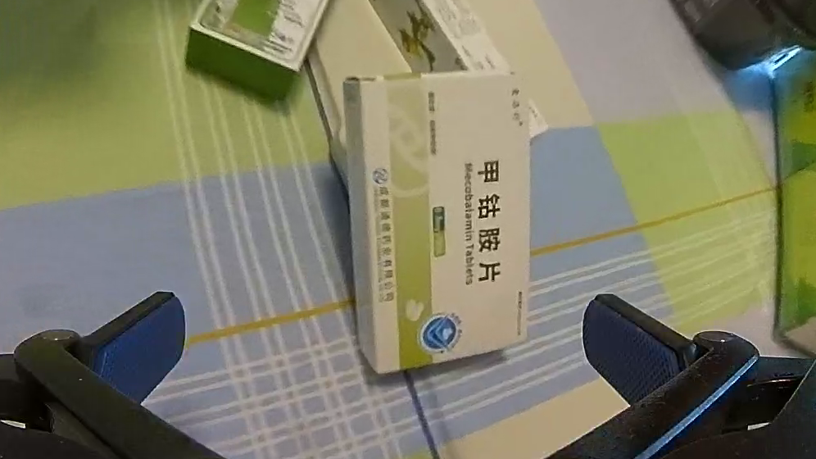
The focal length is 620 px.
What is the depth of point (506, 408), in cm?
26.0
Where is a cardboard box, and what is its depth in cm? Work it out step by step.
Location: (437, 148)
Edge pixels: (434, 74), (447, 361)
Size in pixels = sqrt((447 - 434)^2 + (361 - 74)^2) = 287 px
Physical size: about 11.4 cm
Distance = focal length * physical size / size in pixels = 620 * 11.4 / 287 = 24.6 cm
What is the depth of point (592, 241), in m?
0.32
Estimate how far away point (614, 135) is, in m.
0.37
